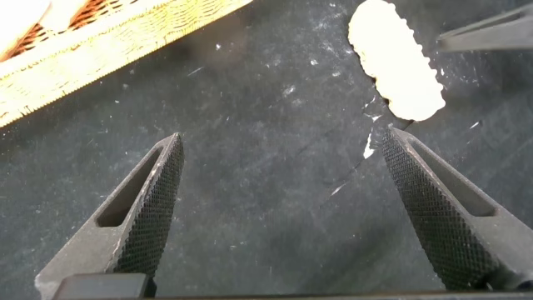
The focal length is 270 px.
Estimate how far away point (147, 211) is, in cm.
8.4
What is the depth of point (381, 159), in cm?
30.5
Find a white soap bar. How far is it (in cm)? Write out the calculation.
Location: (395, 62)
Opposite edges: (369, 75), (420, 46)
Span in the image = √((420 − 369)² + (75 − 46)²) = 59 px
True span ≈ 6.4 cm
Depth = focal length × true span / span in the image = 270 × 6.4 / 59 = 29.3 cm
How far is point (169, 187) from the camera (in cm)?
10.3
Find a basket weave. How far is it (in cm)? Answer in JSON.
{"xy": [121, 28], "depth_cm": 21.7}
